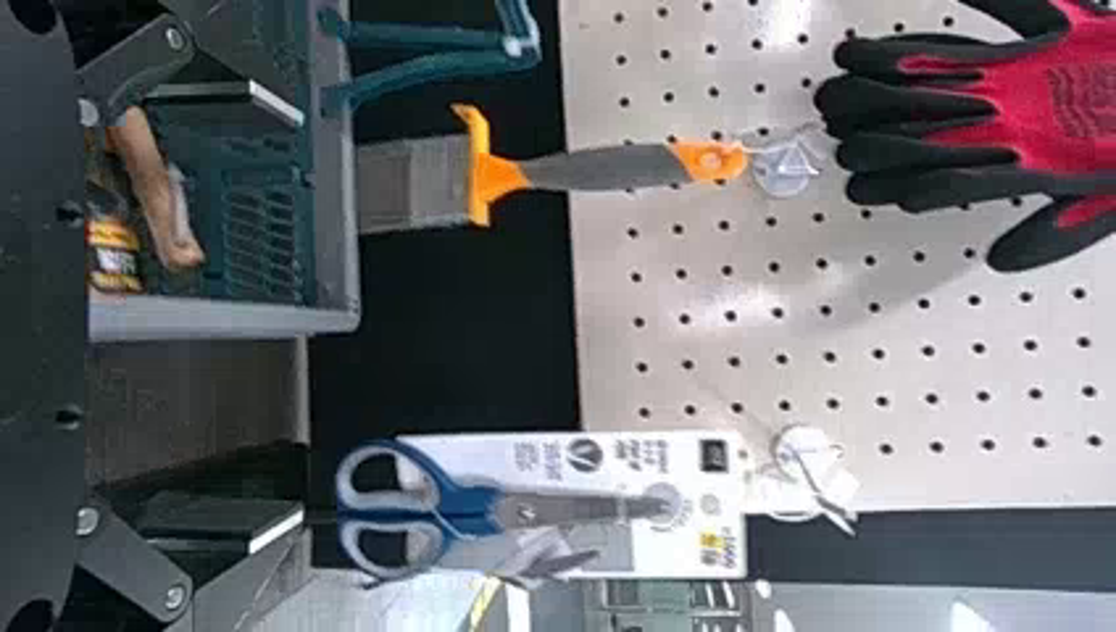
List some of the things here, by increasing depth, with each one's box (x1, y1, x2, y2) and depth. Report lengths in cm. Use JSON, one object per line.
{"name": "red black glove", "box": [816, 0, 1116, 271], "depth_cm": 27.1}
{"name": "blue scissors", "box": [337, 440, 671, 582], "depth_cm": 30.0}
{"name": "yellow black bottle", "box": [87, 182, 142, 295], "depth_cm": 30.3}
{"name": "orange gray scraper", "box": [358, 105, 750, 234], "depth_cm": 31.5}
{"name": "white pegboard", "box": [561, 0, 1116, 511], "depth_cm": 34.7}
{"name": "white plastic hook", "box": [771, 427, 858, 537], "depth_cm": 35.2}

